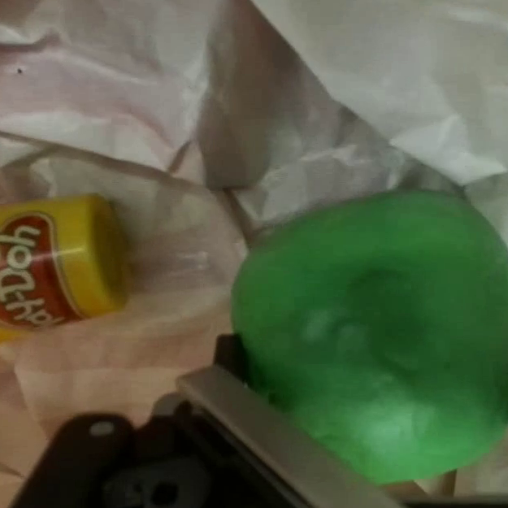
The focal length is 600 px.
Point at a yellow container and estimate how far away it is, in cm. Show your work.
Position in the image: (6, 275)
Opposite edges: (0, 205), (11, 339)
Apparent span = sqrt((11 - 0)^2 + (339 - 205)^2) = 134 px
Real span ≈ 4.1 cm
Depth = focal length * real span / apparent span = 600 * 4.1 / 134 = 18.4 cm
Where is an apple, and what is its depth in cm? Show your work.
Position in the image: (377, 310)
Opposite edges: (345, 202), (429, 478)
Apparent span = sqrt((429 - 345)^2 + (478 - 202)^2) = 288 px
Real span ≈ 6.9 cm
Depth = focal length * real span / apparent span = 600 * 6.9 / 288 = 14.4 cm
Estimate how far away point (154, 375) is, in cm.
24.0
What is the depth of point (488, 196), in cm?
17.7
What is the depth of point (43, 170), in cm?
19.1
